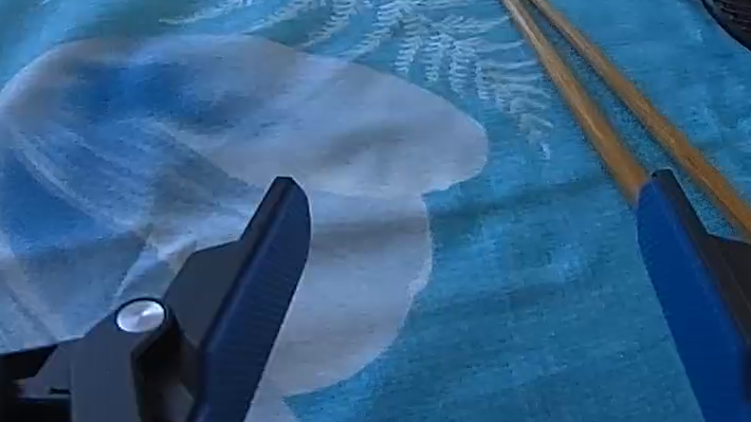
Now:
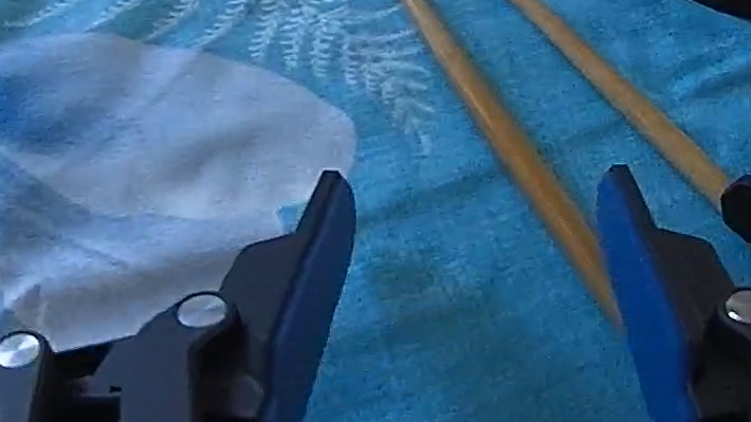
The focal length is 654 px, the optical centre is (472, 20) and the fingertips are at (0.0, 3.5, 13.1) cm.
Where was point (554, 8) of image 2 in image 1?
[645, 55]
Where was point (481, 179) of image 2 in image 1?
[591, 182]
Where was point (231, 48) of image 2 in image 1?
[378, 61]
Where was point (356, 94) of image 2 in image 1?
[488, 108]
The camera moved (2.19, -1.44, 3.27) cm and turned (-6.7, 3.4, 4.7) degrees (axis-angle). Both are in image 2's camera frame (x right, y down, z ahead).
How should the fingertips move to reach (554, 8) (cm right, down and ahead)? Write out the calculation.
In image 1: (645, 55)
Lens distortion: too large to triangulate
Estimated depth ≈ 17.5 cm
Right of the camera = (x - centre x) * depth / focal length = (554 - 472) * 17.5 / 654 = 2.2 cm
Down from the camera = (y - centre y) * depth / focal length = (8 - 20) * 17.5 / 654 = -0.3 cm
From the fingertips = (right, down, depth) - fingertips = (2.2, -0.3, 17.5) - (0.0, 3.5, 13.1) = (2.2, -3.8, 4.4) cm
Between the fingers? no
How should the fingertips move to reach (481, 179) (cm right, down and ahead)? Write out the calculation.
In image 1: (591, 182)
Lens distortion: small
Corrected for the turn = (591, 182) rotated by (6.7, -3.4, -4.7) degrees = (559, 93)
Shift in y = 93 - 179 = -86 px
Pixels from centre = 93 - 20 = 73 px
Depth = (focal length * move down - pixels from centre * move ahead) / shift = (654 * (-1.44) - 73 * 3.27) / (-86) = (-941.76 - 238.71) / (-86) = -1180.47 / (-86) = 13.7 cm
Right of the camera = (x - centre x) * depth / focal length = (481 - 472) * 13.7 / 654 = 0.2 cm
Down from the camera = (y - centre y) * depth / focal length = (179 - 20) * 13.7 / 654 = 3.3 cm
From the fingertips = (right, down, depth) - fingertips = (0.2, 3.3, 13.7) - (0.0, 3.5, 13.1) = (0.2, -0.2, 0.6) cm
Between the fingers? maybe
